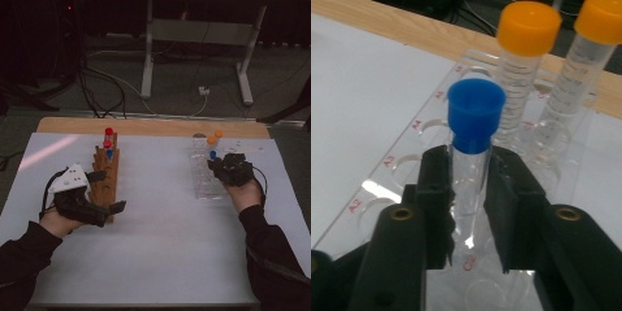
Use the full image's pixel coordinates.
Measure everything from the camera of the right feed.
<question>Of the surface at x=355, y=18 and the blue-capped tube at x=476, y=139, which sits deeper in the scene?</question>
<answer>surface at x=355, y=18</answer>
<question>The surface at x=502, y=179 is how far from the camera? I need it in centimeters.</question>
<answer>8.2</answer>
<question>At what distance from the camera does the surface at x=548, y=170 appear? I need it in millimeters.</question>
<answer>136</answer>
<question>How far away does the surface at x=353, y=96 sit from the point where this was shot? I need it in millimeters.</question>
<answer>243</answer>
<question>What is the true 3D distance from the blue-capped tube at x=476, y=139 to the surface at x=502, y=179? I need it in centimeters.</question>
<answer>1.6</answer>
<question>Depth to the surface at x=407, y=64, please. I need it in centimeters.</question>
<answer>27.6</answer>
